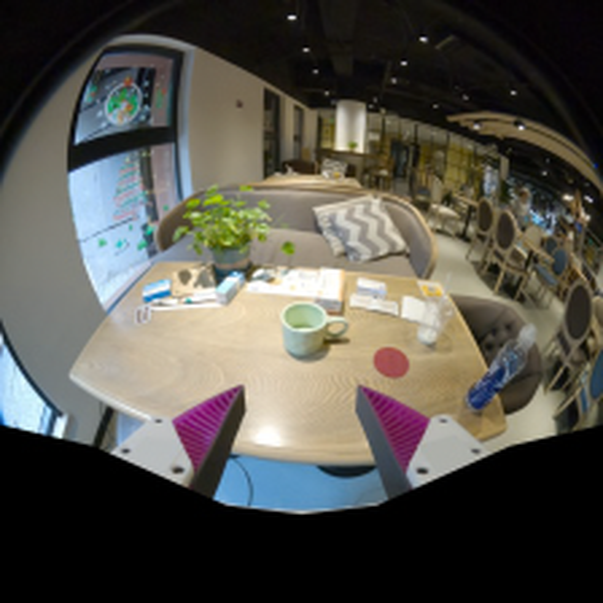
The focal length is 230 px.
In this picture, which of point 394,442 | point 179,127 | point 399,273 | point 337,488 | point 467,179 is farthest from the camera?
point 467,179

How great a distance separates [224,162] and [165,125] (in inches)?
38.47

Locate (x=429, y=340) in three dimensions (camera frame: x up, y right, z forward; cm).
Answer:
(-10.5, 32.8, 54.2)

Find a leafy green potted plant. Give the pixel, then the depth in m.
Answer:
(227,222), 0.638 m

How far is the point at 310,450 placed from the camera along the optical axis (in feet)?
1.13

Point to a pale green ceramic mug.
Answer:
(305, 327)

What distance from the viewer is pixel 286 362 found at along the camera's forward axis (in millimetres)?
504

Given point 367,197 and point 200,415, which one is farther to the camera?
point 367,197

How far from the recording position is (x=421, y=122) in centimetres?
394.4

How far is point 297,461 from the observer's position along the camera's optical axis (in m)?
0.33

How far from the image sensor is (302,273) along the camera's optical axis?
804mm

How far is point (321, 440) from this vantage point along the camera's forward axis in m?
0.36

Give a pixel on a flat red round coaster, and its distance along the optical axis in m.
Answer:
(391, 362), 0.509 m

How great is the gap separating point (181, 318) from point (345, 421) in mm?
496

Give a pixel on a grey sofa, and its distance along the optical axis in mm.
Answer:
[284, 222], 1648 mm

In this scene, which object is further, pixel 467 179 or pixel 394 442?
pixel 467 179

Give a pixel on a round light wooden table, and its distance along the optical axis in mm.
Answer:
(257, 391), 439 mm

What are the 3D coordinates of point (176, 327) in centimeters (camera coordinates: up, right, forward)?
(-7.2, -34.1, 56.6)

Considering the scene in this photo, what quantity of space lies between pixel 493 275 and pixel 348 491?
3380 millimetres

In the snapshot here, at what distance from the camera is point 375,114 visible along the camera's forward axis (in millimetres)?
4325

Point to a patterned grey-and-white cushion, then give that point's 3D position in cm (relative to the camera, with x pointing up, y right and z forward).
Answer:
(359, 230), at (42.2, 33.9, 134.8)

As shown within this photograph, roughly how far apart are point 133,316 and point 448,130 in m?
6.86

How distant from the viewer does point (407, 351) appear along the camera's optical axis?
535mm
